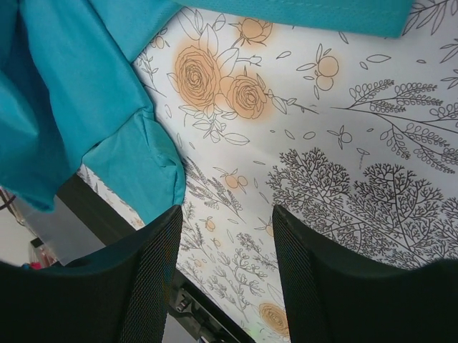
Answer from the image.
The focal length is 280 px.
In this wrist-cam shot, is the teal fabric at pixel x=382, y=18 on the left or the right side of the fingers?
right
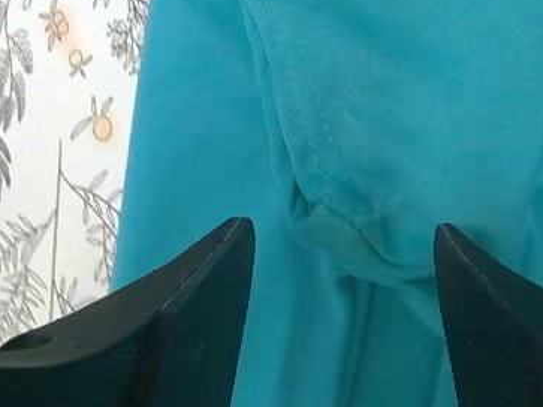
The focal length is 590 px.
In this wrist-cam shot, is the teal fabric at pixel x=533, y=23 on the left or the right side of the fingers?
right
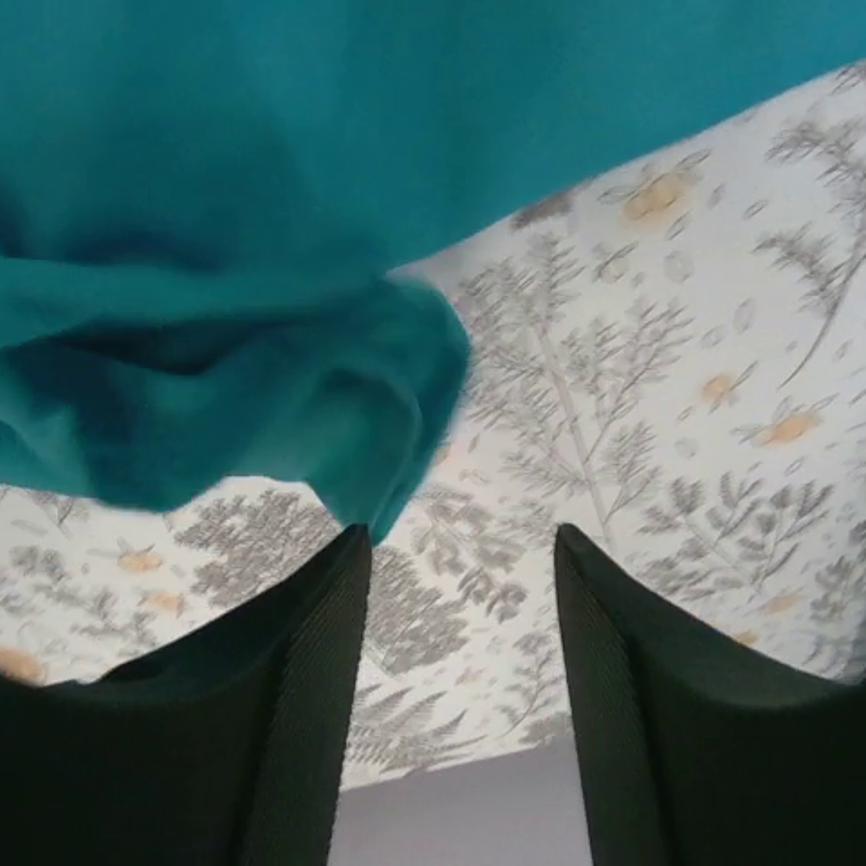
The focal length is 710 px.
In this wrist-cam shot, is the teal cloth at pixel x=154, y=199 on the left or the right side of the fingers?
left
